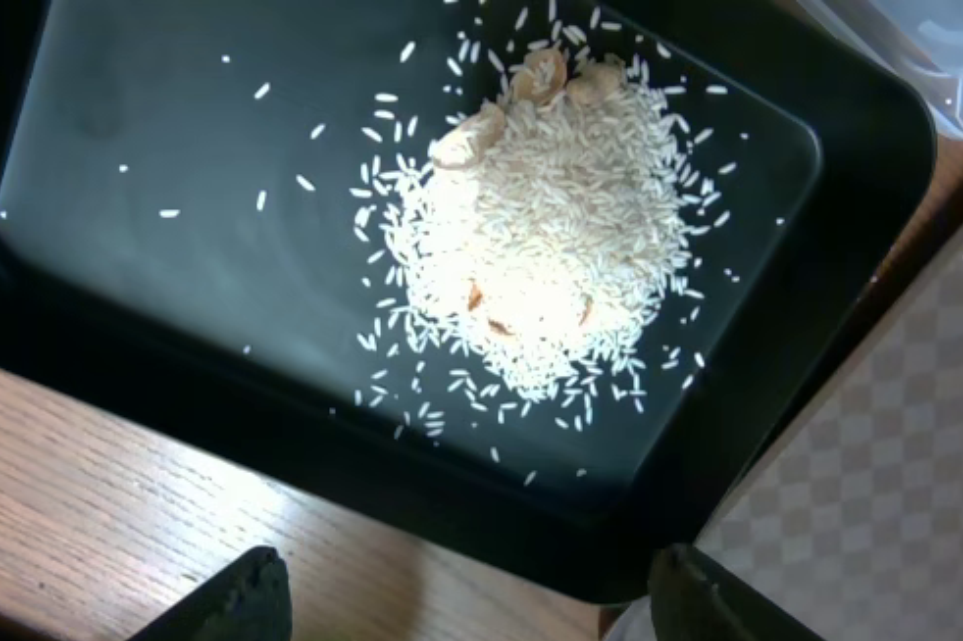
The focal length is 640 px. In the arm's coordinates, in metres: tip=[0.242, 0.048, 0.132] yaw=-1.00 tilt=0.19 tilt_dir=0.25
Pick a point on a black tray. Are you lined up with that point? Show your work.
Black tray: pixel (22, 261)
Where the gripper would land: (440, 341)
Error right in the image ≈ -0.143 m
Error up in the image ≈ 0.029 m
Image right, in the arm's axes = (cos(yaw), sin(yaw)) = (cos(-1.00), sin(-1.00)) = (0.540, -0.841)
Image up, in the arm's axes = (-sin(yaw), cos(yaw)) = (0.841, 0.540)
Move = error right * image right + error up * image up = -0.143 * (0.540, -0.841) + 0.029 * (0.841, 0.540) = (-0.053, 0.136) m
Goal = tip + move = (0.242, 0.048) + (-0.053, 0.136) = (0.189, 0.184) m
Distance to move = sqrt((-0.053)^2 + 0.136^2) = 0.146 m
Lined up (within 0.02 m)? 0.146 >= 0.02, so no
